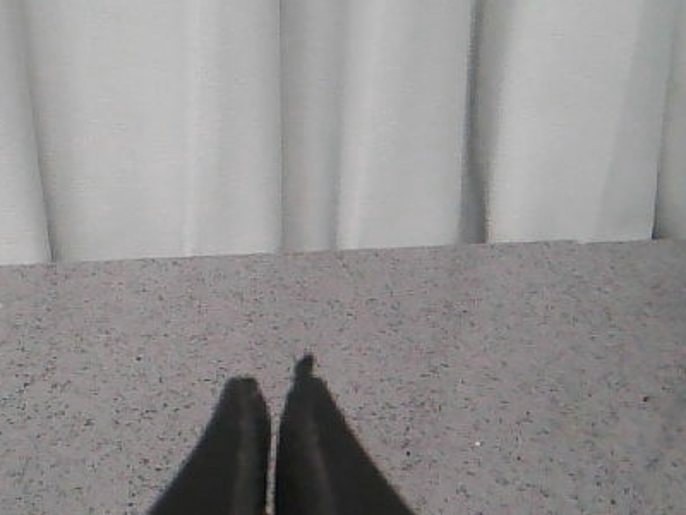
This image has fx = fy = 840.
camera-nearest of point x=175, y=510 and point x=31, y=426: Point x=175, y=510.
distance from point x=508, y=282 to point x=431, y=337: 9.1 cm.
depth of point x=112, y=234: 58.3 cm.
